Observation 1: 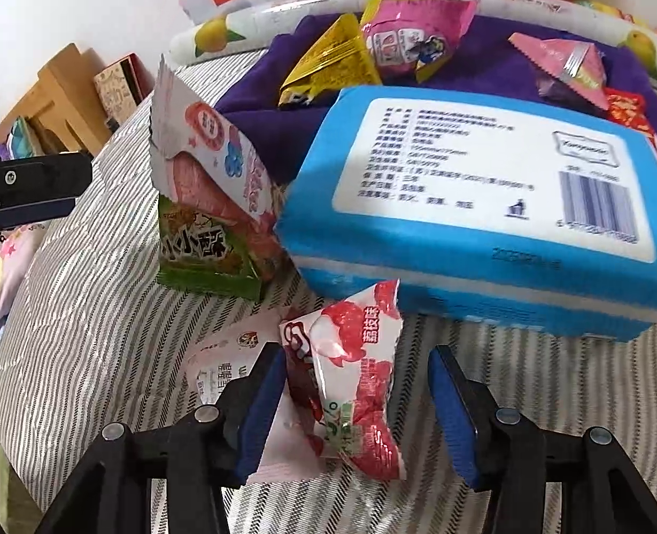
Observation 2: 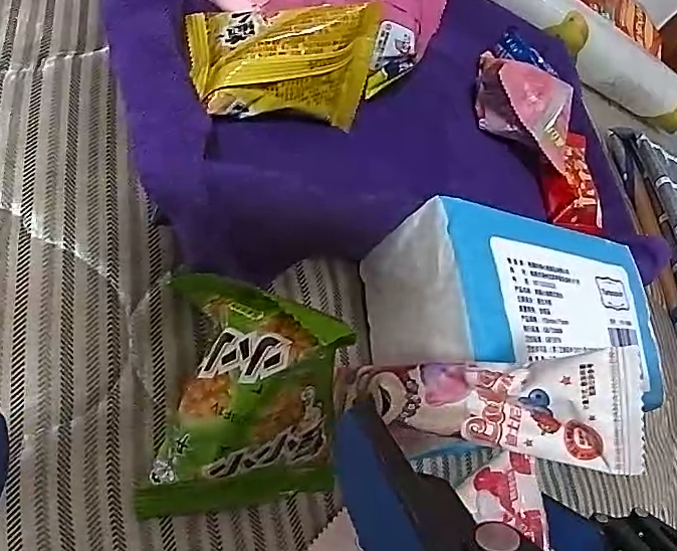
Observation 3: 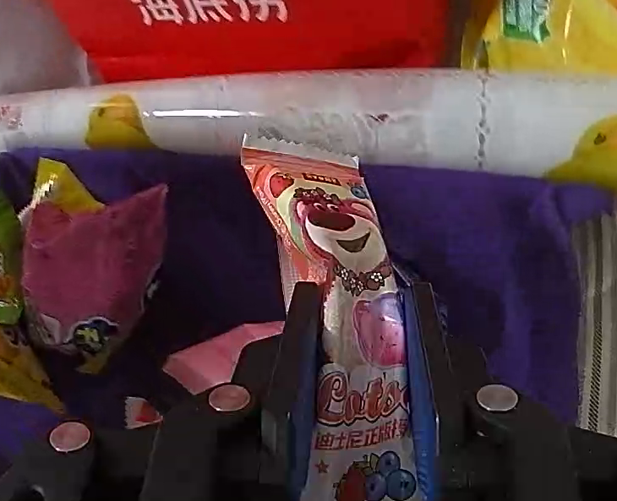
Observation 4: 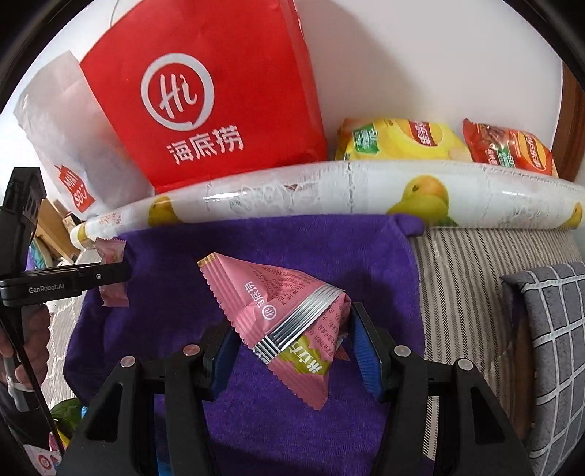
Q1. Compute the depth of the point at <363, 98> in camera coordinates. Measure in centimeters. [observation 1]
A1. 13 centimetres.

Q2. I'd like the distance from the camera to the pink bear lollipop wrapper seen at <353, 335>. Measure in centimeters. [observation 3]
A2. 11 centimetres.

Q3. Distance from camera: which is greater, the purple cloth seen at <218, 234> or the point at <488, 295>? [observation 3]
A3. The purple cloth seen at <218, 234>.

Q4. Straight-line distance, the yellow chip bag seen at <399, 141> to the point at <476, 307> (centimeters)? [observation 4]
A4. 18 centimetres.

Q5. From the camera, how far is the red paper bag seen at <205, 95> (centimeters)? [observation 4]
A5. 15 centimetres.

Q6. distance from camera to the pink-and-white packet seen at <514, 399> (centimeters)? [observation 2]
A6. 17 centimetres.

